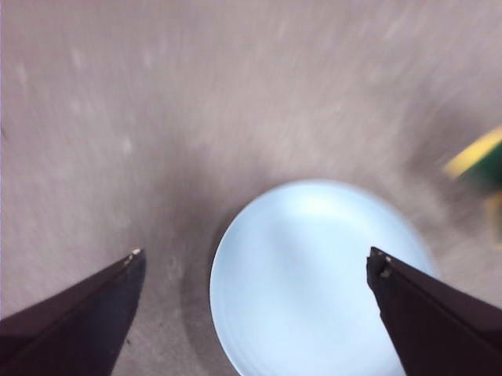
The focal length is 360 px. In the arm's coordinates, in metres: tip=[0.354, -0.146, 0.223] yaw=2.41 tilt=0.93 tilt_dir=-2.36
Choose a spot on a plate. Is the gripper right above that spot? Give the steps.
Plate: pixel (295, 311)
Spot straight below the gripper: (242, 350)
Gap right in the image ≈ 0.049 m
Gap up in the image ≈ 0.034 m
Image right, in the arm's axes = (cos(yaw), sin(yaw)) = (cos(2.41), sin(2.41)) = (-0.744, 0.668)
Image up, in the arm's axes = (-sin(yaw), cos(yaw)) = (-0.668, -0.744)
Move = gap right × image right + gap up × image up = 0.049 × (-0.744, 0.668) + 0.034 × (-0.668, -0.744) = (-0.059, 0.007) m
New position = tip + move = (0.354, -0.146) + (-0.059, 0.007) = (0.295, -0.139) m
Length of the move = √((-0.059)² + 0.007²) = 0.059 m
Lined up (within 0.02 m)? 0.059 ≥ 0.02, so no
